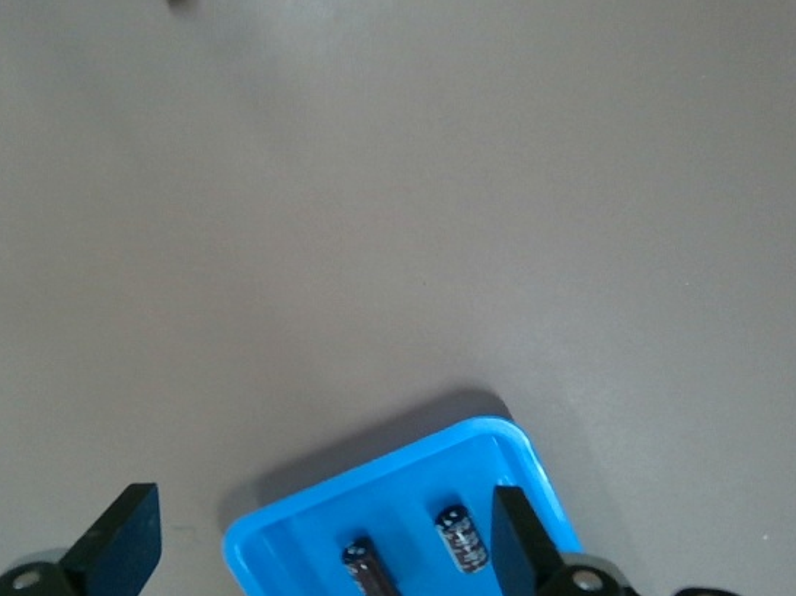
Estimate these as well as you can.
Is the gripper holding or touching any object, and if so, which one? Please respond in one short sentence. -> The gripper does not appear to be holding anything, as its jaws are open, although one jaw overlaps a blue tray in the view.
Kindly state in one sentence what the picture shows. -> The picture shows a plain grey surface with a blue tray at the bottom holding two small dark cylindrical components, with the black jaws of a gripper visible at the lower edge.
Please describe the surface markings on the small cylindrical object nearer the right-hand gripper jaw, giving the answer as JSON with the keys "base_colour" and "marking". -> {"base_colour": "dark", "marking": "pale printed markings"}
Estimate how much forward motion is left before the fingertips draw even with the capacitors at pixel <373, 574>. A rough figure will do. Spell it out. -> Twenty-eight centimetres
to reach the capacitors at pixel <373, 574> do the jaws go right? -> Yes
